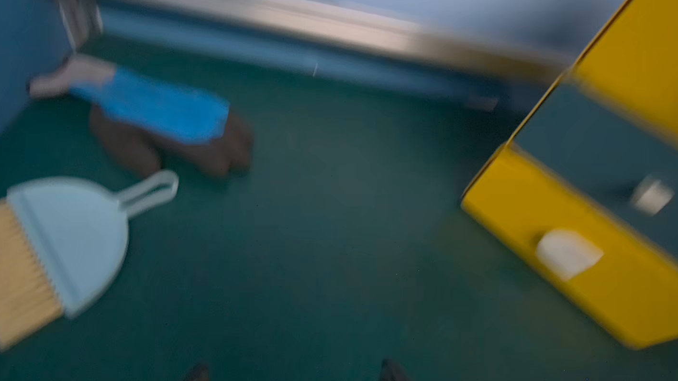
**Question:** what's the side-to-side gap from the fingers to the brush at (40, 249)
A: left 19 cm
B: right 19 cm
**Answer:** A

**Question:** How far forward along the gripper's axis does the brush at (40, 249) sit relative to the gripper's fingertips?
A: 6 cm
B: 13 cm
C: 3 cm
D: 25 cm
**Answer:** B

